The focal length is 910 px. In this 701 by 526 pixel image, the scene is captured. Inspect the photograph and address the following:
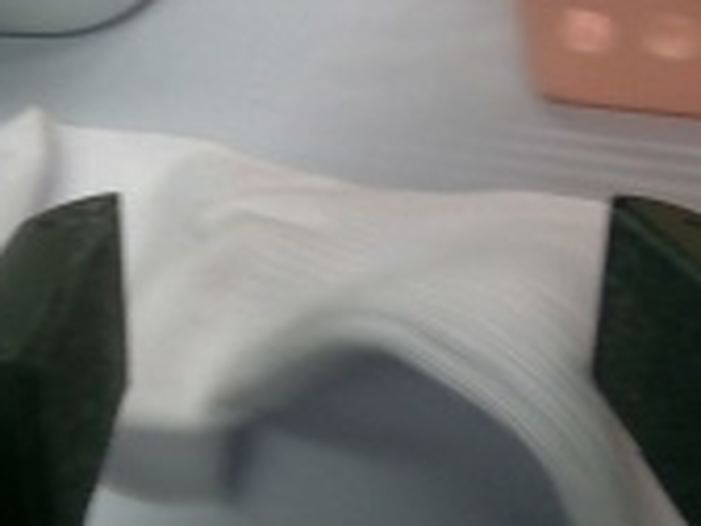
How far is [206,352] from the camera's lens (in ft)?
0.53

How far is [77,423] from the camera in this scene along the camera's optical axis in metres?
0.08

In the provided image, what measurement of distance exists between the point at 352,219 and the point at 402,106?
43 millimetres

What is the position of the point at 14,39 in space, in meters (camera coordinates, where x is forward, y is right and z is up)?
(0.256, -0.098, 0.065)

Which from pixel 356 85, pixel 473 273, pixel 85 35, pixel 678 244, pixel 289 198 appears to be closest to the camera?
pixel 678 244

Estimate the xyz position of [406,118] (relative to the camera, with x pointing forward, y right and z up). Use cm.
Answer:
(19.8, 1.2, 3.2)

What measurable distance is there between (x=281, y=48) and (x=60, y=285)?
156 mm

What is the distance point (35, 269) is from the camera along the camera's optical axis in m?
0.08

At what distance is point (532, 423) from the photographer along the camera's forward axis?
0.11 meters

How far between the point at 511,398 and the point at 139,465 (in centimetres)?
6.9

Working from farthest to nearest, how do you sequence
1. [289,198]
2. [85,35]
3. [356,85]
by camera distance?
1. [85,35]
2. [356,85]
3. [289,198]

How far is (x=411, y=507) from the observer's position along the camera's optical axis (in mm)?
143

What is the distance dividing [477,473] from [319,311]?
35mm

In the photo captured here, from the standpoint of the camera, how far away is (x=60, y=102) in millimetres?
232

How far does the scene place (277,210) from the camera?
0.573ft

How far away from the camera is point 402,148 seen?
0.19 m

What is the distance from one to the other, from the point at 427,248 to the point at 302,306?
0.076ft

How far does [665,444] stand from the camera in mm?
90

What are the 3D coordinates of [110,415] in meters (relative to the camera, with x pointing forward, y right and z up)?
(0.090, -0.024, -0.015)

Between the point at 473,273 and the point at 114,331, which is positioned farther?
the point at 473,273

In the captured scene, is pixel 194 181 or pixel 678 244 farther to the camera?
pixel 194 181

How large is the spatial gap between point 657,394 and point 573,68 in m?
0.10

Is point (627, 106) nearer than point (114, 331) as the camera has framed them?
No
